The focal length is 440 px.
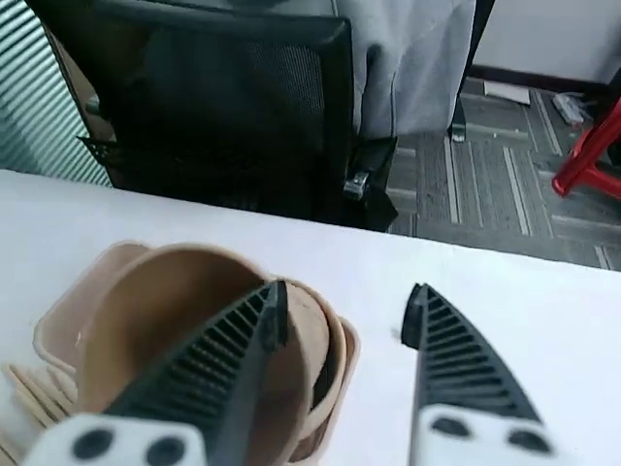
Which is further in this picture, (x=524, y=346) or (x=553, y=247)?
(x=553, y=247)

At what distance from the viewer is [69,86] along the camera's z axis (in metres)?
1.10

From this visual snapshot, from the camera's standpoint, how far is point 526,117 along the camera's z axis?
1911 millimetres

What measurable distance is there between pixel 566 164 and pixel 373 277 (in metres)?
1.46

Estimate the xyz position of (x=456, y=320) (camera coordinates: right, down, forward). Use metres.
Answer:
(0.035, 0.022, 0.111)

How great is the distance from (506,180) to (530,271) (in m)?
1.30

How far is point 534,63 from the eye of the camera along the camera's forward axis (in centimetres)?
200.6

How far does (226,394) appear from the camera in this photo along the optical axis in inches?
3.49

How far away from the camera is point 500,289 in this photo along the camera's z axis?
435 millimetres

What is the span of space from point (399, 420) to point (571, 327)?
0.20 meters

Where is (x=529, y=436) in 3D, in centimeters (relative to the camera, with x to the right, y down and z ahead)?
(3.6, 3.4, 7.5)

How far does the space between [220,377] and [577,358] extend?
40.1 centimetres

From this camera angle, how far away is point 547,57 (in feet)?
6.48

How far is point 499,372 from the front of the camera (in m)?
0.09

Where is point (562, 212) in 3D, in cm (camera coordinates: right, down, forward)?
(85.6, -7.5, 154.5)

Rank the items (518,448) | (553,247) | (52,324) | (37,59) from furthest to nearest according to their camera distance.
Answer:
(553,247), (37,59), (52,324), (518,448)

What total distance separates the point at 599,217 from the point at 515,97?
2.433 feet

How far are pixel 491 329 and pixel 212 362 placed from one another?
36.6cm

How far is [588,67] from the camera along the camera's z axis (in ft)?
6.47

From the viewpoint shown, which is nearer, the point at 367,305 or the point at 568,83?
the point at 367,305

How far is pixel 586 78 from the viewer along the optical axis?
200.8cm

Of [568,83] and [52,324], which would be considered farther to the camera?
[568,83]

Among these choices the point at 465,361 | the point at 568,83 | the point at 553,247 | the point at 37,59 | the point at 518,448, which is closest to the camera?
the point at 518,448
